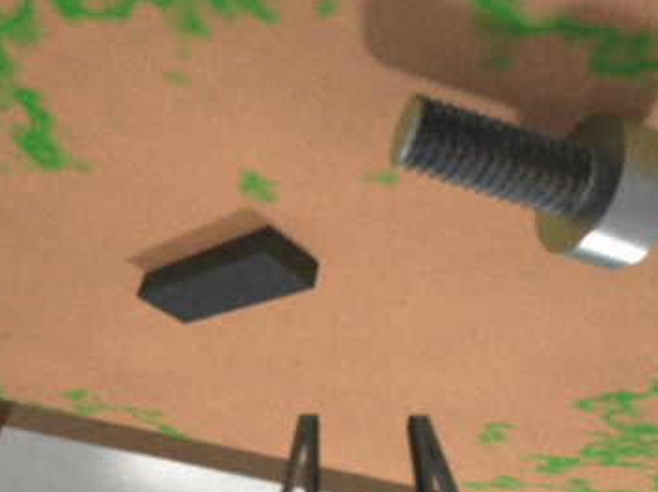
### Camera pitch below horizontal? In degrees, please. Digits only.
33

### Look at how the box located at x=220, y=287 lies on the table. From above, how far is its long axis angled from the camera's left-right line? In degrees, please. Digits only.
40

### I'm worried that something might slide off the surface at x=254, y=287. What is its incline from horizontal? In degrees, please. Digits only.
0

